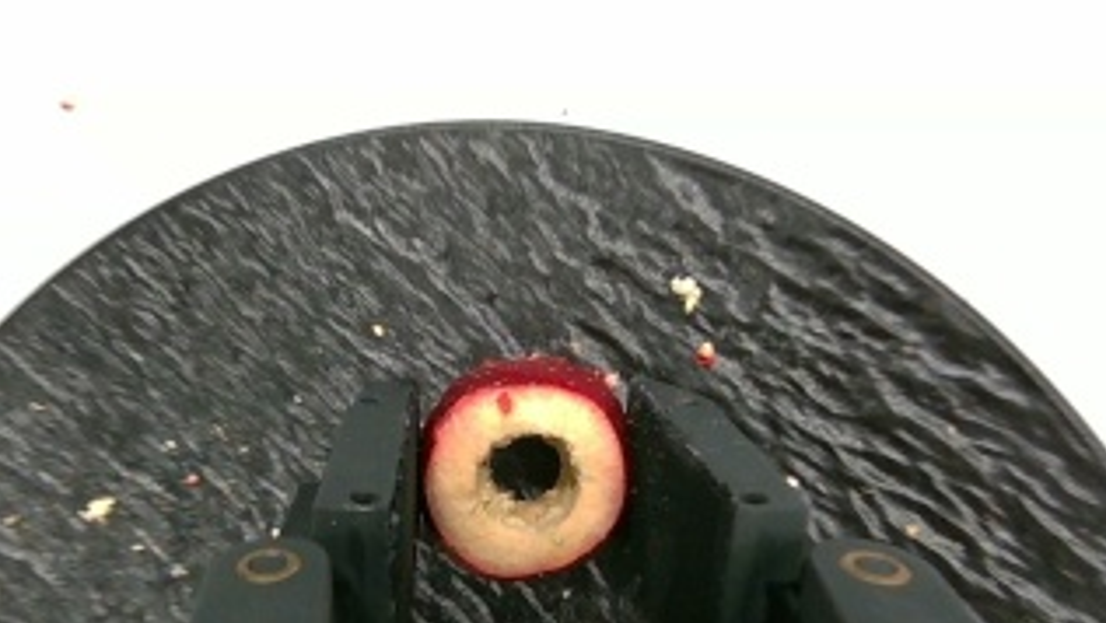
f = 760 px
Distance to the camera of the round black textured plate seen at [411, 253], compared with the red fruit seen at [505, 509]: farther.
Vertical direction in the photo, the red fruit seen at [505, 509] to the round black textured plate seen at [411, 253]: up.
